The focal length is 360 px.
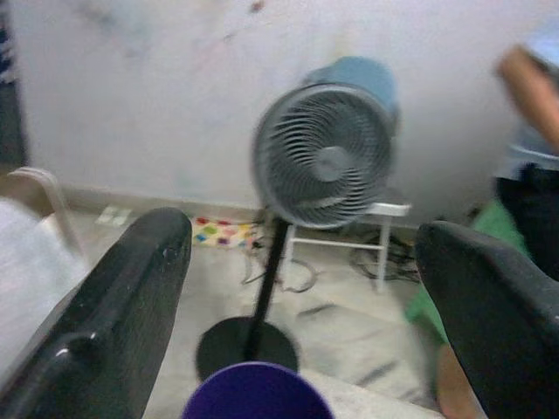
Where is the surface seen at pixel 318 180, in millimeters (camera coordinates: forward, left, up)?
(607, -60, 52)

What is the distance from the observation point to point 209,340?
962mm

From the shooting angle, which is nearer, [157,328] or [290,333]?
[157,328]

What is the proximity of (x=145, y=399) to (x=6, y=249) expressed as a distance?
0.21 m

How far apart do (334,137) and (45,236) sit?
44.0 centimetres

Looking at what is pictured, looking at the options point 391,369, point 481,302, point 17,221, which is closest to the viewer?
point 481,302

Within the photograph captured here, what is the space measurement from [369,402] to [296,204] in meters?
0.64

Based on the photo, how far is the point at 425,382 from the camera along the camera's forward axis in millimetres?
1041

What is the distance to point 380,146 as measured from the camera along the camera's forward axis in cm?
61.1

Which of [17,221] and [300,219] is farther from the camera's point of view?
[300,219]

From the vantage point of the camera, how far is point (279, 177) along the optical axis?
596 mm

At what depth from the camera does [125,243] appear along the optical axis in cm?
7.4

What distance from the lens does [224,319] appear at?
1048 mm

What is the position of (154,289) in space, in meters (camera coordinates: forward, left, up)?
(0.070, 0.025, -0.015)

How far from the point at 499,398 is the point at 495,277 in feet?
0.08

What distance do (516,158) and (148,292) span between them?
3.641 feet

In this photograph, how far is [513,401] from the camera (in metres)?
0.07

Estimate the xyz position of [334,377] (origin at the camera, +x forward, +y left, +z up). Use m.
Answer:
(0.979, -0.141, -0.459)

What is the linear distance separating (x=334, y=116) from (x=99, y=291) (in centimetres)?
55.8

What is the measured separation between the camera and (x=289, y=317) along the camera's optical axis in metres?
1.12

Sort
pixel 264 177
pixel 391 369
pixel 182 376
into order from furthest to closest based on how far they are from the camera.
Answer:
pixel 391 369 > pixel 182 376 > pixel 264 177

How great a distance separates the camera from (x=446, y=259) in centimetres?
8.6

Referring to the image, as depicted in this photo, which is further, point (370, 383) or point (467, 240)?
point (370, 383)
